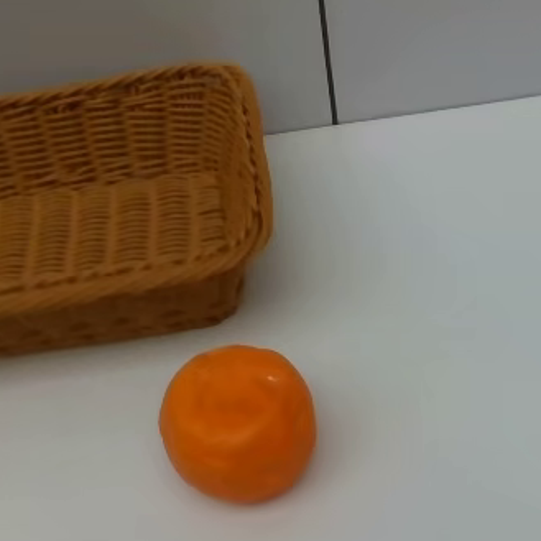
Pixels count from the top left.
Query: Tell me how wide the orange seen at (237, 423) is.
Result: roughly 7.2 cm
Query: How far does the orange seen at (237, 423) lie from the point of view of this shot?
Result: roughly 44.3 cm
Query: How long would a straight line from the orange-tan basket seen at (33, 314) to the orange seen at (237, 423) be?
Result: roughly 14.0 cm
